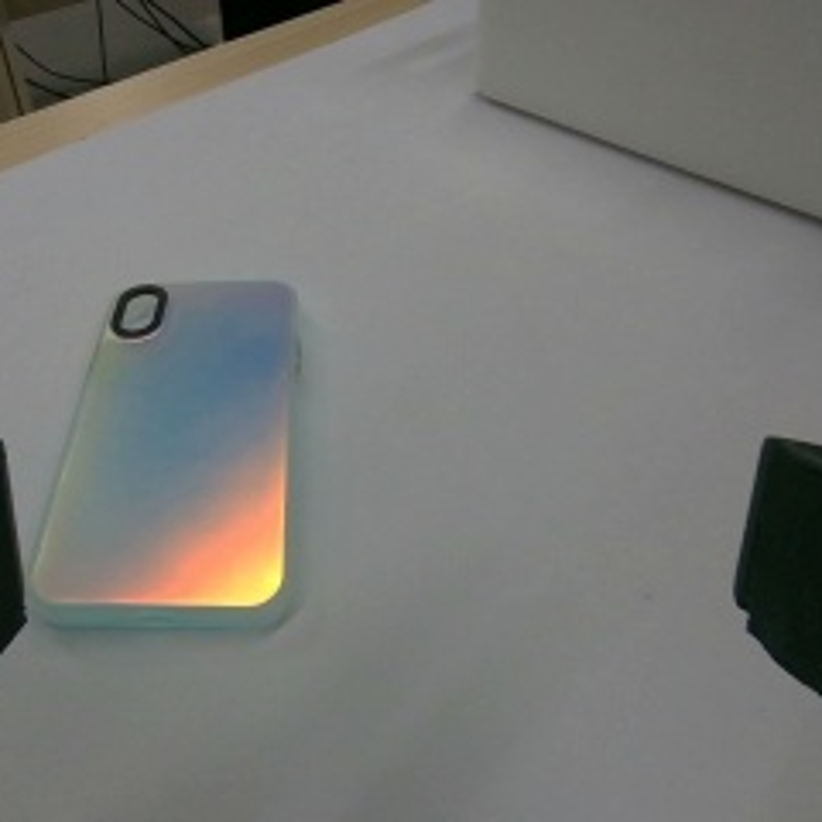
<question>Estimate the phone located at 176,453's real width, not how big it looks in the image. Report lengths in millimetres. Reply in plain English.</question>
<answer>Edge to edge, the phone located at 176,453 spans 74 millimetres.</answer>
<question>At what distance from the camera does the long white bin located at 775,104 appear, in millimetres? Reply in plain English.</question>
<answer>In this image, the depth of the long white bin located at 775,104 is roughly 323 millimetres.</answer>
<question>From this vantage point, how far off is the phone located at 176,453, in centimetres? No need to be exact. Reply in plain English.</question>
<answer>The camera sees the phone located at 176,453 at a depth of 24 centimetres.</answer>
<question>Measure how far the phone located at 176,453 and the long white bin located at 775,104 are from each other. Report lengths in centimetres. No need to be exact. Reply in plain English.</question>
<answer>The segment joining the phone located at 176,453 and the long white bin located at 775,104 has a length of 30 centimetres.</answer>
